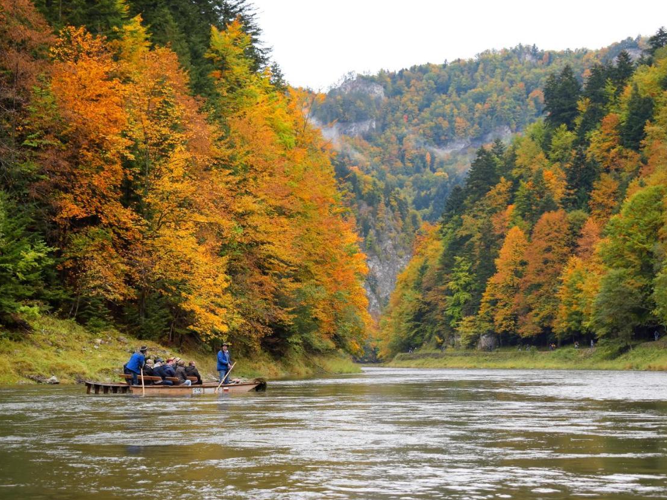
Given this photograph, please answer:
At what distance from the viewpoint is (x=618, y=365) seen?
7967 cm

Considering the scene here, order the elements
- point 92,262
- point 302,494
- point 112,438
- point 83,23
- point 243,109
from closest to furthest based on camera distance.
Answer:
point 302,494, point 112,438, point 92,262, point 83,23, point 243,109

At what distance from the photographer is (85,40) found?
1870 inches

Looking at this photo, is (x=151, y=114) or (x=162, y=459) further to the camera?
(x=151, y=114)

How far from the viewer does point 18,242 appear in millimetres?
36695

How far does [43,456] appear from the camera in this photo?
14597mm

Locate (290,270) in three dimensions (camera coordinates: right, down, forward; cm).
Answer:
(-302, 142, 6203)

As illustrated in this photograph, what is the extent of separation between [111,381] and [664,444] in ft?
85.1

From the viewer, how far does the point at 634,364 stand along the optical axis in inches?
2994

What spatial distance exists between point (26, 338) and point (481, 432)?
77.2 feet

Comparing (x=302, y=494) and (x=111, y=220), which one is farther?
(x=111, y=220)

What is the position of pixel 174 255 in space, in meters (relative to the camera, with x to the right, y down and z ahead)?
(-8.03, 0.26, 44.46)

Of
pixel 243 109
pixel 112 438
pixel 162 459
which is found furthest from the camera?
pixel 243 109

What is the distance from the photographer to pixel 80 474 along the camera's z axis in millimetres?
12805

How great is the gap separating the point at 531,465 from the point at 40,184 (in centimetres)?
3190

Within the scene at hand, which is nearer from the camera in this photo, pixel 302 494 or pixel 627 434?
pixel 302 494

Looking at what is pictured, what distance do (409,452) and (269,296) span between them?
4052 centimetres

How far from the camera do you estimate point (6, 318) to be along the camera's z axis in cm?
3544

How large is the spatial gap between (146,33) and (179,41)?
8.72 ft

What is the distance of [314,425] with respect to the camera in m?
20.6

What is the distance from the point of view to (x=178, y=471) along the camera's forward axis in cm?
1315

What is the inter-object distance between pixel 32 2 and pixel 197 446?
35738mm

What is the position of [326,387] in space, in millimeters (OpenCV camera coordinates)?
(-322, 6702, 42775)
